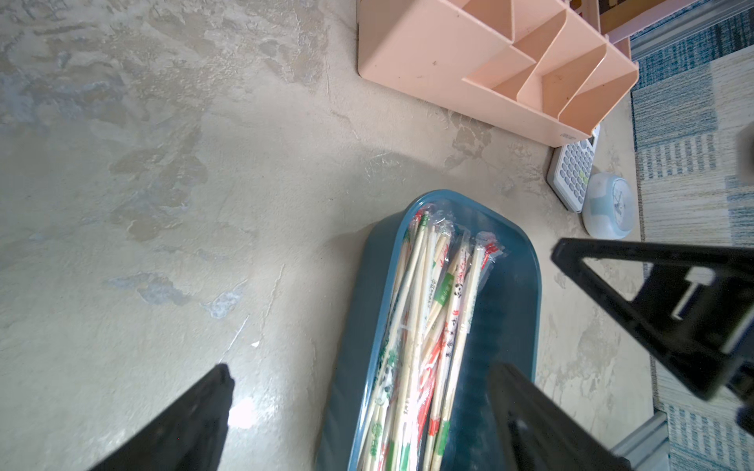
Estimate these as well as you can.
Is the box at pixel (509, 285) situated within 3.2 inches of the tips of the gripper's fingers, straight-line? Return a boolean. false
Based on the image, should the gripper go right or left to steer clear of the chopsticks at pixel (428, 326)? left
I need the image direction: is the chopsticks at pixel (428, 326) up or down from the organiser at pixel (428, 61) in this shot? down
Should the gripper move right or left so that it ends up farther from the organiser at pixel (428, 61)? left
Is a 2 inches forward movement of the gripper going to overshoot the chopsticks at pixel (428, 326) with the fingertips? Return a boolean. false
